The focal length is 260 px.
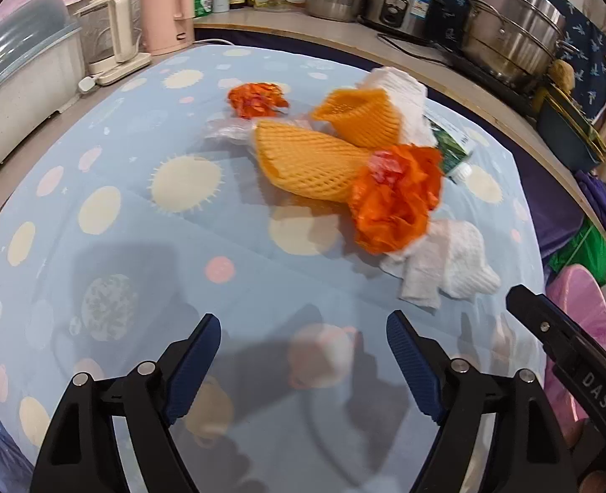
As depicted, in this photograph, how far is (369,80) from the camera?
20.5 cm

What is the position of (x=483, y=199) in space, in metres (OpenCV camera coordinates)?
(0.216, -0.055, 0.250)

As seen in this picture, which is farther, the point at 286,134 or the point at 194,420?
the point at 286,134

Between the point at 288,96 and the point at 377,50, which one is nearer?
the point at 288,96

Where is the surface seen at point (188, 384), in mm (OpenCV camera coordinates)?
(-41, 49, 76)

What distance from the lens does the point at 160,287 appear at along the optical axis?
155mm

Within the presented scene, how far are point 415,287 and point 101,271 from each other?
23.4 centimetres

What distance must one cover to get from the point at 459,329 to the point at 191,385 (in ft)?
0.619

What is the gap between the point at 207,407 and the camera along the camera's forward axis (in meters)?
0.123

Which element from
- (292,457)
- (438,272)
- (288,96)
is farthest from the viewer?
(288,96)

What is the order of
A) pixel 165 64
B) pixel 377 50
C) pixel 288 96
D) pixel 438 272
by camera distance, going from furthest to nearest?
pixel 377 50
pixel 165 64
pixel 288 96
pixel 438 272

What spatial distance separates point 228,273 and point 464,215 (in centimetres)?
23.3

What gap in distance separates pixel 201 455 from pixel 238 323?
0.298 ft

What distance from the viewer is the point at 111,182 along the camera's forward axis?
0.623 ft

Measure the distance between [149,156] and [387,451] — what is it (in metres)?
0.314

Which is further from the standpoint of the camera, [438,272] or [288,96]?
[288,96]

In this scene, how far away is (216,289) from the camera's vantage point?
0.161 meters

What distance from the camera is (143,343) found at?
13.4cm

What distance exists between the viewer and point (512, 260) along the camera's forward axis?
0.706 feet

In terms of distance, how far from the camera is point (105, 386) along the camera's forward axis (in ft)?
0.204

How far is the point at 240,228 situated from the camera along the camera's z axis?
185mm

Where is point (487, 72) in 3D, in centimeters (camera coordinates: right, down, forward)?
(48.0, -44.6, 42.1)

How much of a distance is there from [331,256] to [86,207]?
0.223 meters
